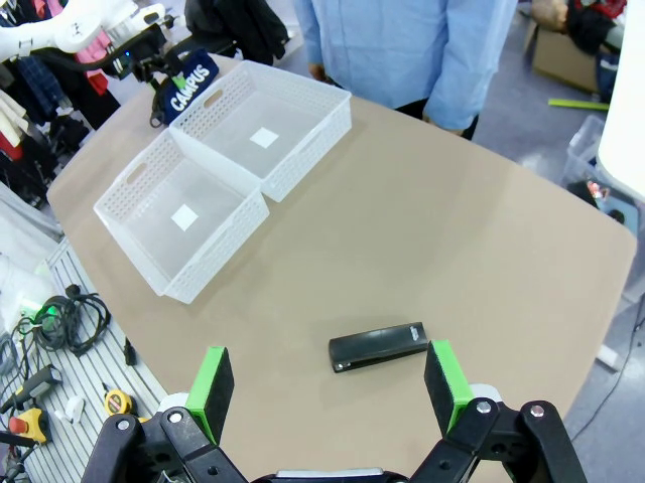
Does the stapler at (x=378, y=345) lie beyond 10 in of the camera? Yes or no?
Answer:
Yes
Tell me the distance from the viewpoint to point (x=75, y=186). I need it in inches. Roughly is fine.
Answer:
30 in
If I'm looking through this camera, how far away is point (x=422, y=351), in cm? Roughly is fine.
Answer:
42 cm
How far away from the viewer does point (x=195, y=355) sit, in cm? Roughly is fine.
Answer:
49 cm
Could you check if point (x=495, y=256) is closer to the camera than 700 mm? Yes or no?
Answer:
Yes
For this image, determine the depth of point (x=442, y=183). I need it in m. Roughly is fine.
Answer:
0.52 m
